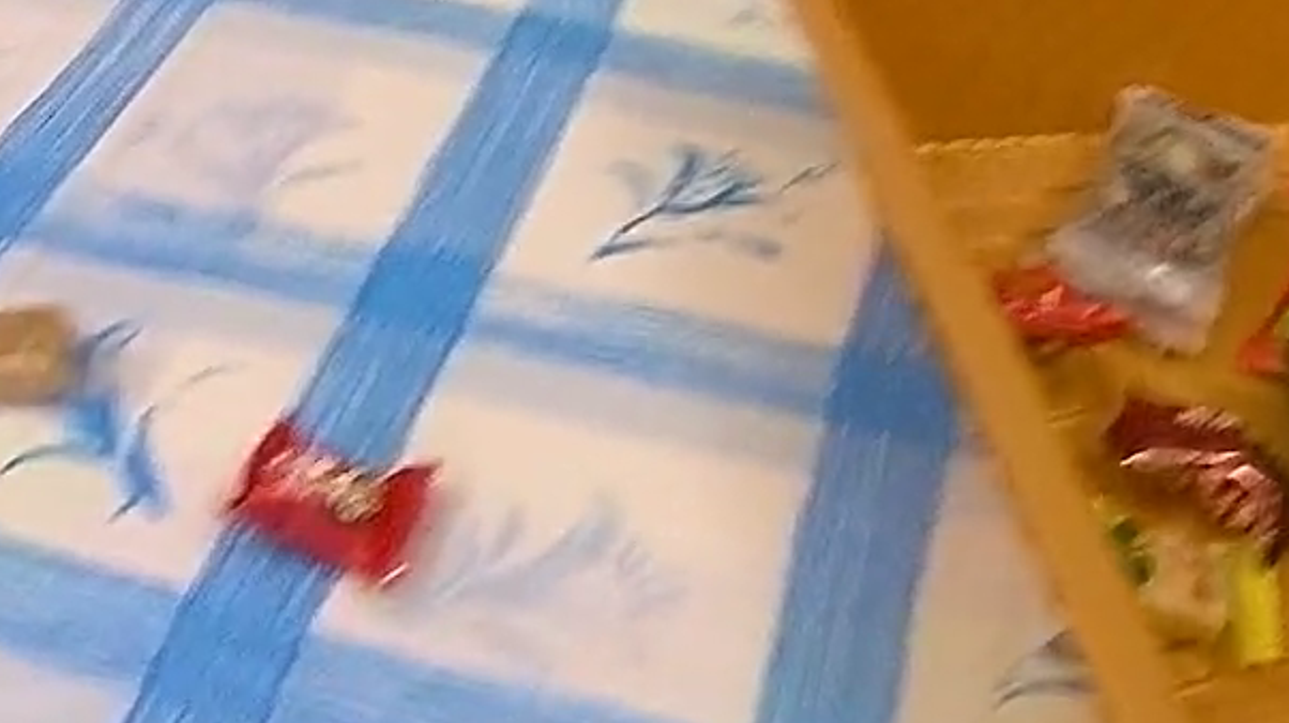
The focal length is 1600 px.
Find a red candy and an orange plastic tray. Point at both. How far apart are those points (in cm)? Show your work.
Red candy: at (339, 512), depth ≈ 31.7 cm
Orange plastic tray: at (981, 37), depth ≈ 40.4 cm
Difference in the image plane ≈ 19.5 cm
Depth difference = 40.4 − 31.7 = 8.7 cm
Total distance = √(difference in the image plane² + depth difference²) = √(19.5² + 8.7²) = 21.4 cm
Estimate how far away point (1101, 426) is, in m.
0.36
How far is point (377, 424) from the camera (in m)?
0.35
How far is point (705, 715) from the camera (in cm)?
31.1
